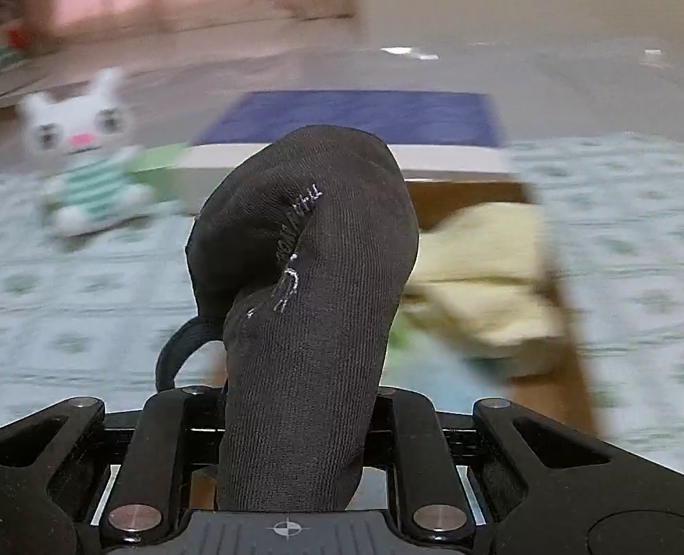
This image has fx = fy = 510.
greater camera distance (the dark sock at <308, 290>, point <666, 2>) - Point <666, 2>.
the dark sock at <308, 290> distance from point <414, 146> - 18.3 in.
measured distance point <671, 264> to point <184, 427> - 19.0 in.
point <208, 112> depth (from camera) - 33.3 in.
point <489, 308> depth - 12.8 in.
